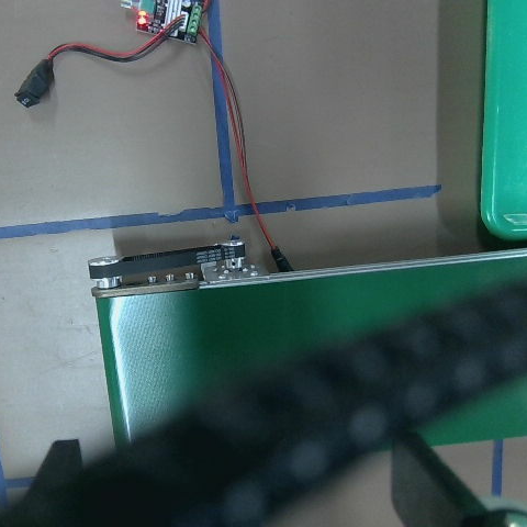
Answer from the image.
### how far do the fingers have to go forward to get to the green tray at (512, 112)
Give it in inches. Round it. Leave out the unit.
11

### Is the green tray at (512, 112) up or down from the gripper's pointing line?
up

